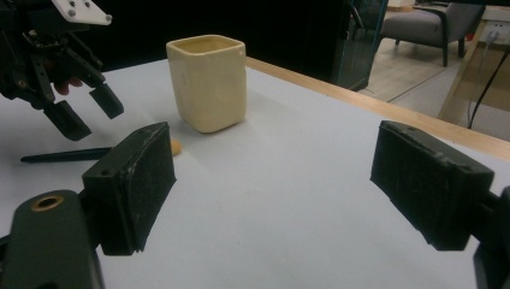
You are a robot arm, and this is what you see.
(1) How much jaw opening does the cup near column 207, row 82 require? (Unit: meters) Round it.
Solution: 0.10
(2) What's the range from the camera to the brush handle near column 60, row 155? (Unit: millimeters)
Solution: 308
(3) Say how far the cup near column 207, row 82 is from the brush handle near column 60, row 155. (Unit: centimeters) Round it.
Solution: 19
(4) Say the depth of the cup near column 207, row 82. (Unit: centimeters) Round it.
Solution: 31
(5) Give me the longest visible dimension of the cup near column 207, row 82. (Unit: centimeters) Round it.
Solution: 14
